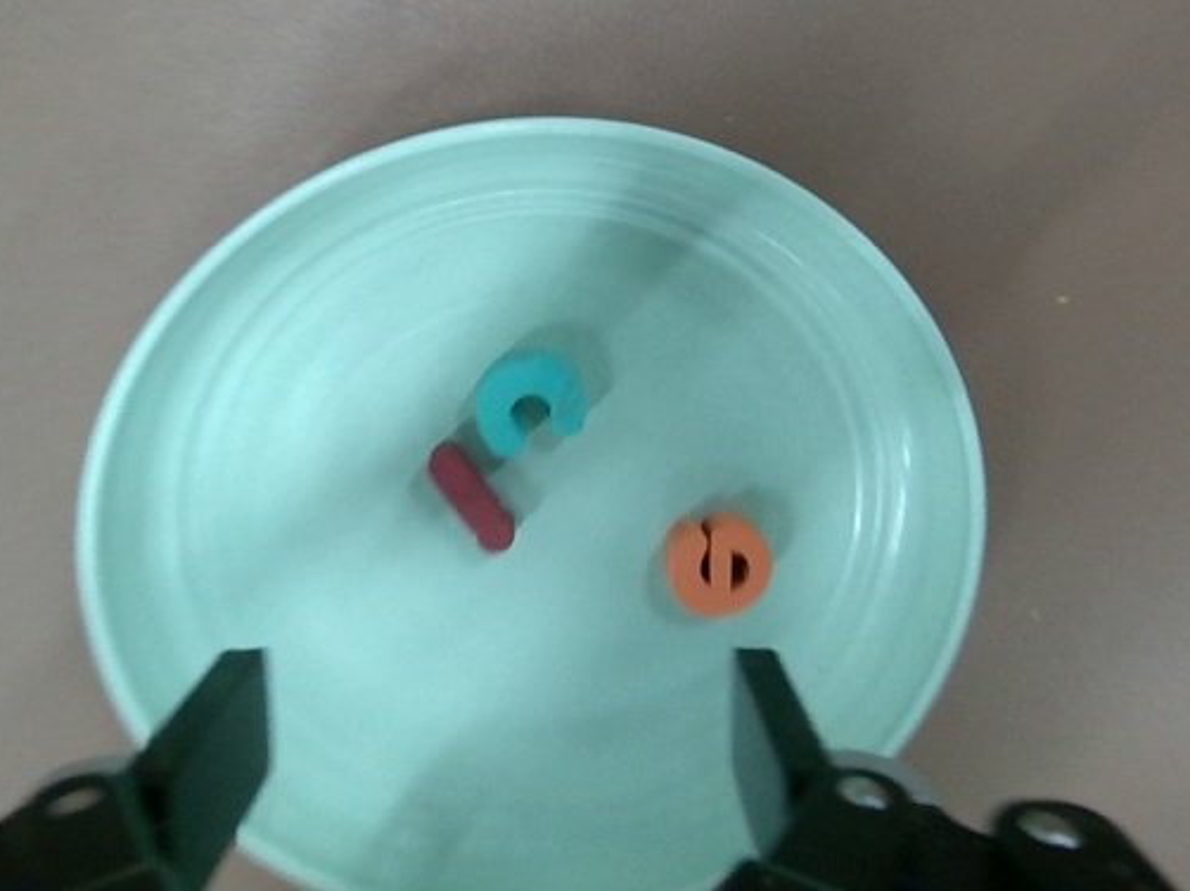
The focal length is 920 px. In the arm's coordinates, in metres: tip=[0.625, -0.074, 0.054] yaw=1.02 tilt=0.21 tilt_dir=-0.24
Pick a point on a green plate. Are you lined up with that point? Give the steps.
Green plate: at (496, 723)
Where the gripper would land: (500, 543)
Offset right in the picture ≈ -0.003 m
Offset up in the picture ≈ -0.052 m
Picture right, in the arm's axes = (cos(yaw), sin(yaw)) = (cos(1.02), sin(1.02)) = (0.523, 0.852)
Picture up, in the arm's axes = (-sin(yaw), cos(yaw)) = (-0.852, 0.523)
Move = offset right * picture right + offset up * picture up = -0.003 * (0.523, 0.852) + (-0.052) * (-0.852, 0.523) = (0.043, -0.030) m
New position = tip + move = (0.625, -0.074) + (0.043, -0.030) = (0.668, -0.104) m
Length of the move = sqrt(0.043^2 + (-0.030)^2) = 0.052 m
Lined up (within 0.02 m)? 0.052 >= 0.02, so no
